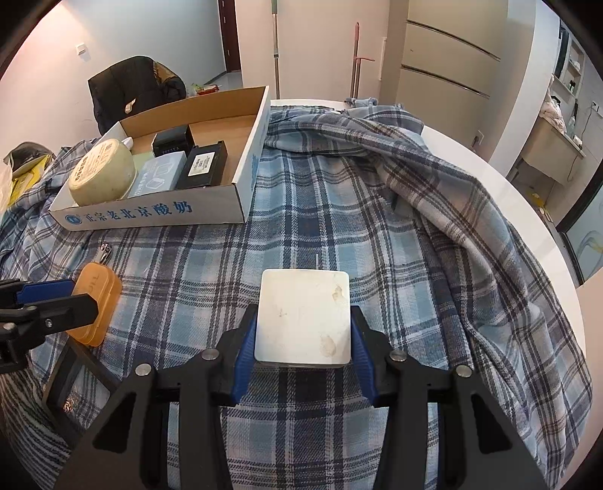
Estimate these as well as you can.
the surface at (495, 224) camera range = 0.105 m.
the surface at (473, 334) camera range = 0.106 m.
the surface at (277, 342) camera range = 0.100 m.
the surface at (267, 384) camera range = 0.105 m.
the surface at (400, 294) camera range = 0.132 m.
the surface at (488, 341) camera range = 0.100 m.
